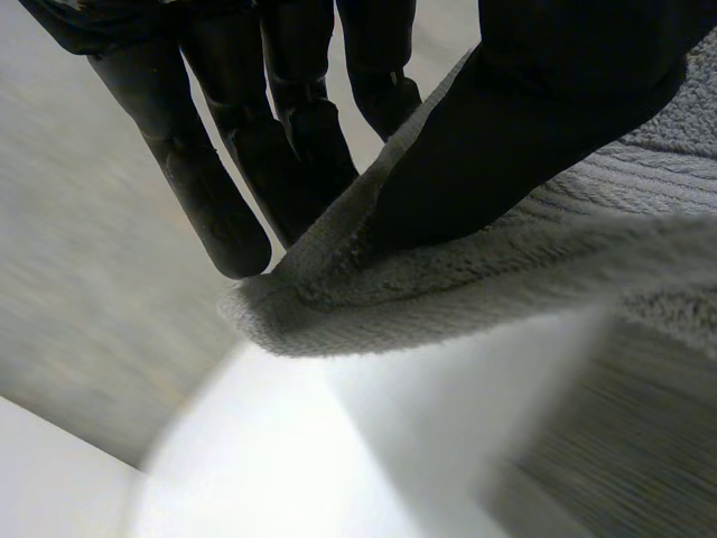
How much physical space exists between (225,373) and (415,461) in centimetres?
35.7

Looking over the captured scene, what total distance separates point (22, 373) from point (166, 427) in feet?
0.521

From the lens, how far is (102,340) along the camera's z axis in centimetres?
47.9

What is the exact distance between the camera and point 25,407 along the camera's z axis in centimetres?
46.7

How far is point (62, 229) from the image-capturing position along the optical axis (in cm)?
44.8

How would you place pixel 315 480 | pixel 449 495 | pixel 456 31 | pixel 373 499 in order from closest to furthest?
pixel 449 495 < pixel 373 499 < pixel 315 480 < pixel 456 31

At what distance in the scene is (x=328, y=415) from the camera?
0.281 metres

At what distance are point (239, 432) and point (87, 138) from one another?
329mm

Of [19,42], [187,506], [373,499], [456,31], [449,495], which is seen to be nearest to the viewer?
[449,495]

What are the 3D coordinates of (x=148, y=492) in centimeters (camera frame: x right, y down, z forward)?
(-21.3, 22.2, 44.0)

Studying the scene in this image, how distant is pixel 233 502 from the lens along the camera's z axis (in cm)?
29.8

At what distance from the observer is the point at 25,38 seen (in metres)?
0.410

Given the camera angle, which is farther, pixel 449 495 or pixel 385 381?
pixel 385 381

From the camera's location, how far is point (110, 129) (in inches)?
17.53

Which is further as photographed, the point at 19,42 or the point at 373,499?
the point at 19,42

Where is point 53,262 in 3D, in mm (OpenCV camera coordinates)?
(-317, -10, 451)

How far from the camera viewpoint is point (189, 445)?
17.14 inches

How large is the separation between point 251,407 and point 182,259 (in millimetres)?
200

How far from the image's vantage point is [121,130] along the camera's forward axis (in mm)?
449

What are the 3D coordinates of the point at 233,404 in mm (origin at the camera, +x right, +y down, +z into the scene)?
(-121, 127, 423)

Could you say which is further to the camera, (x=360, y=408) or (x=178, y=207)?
(x=178, y=207)

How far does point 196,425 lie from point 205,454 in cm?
8.0

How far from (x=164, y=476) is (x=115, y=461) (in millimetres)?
91
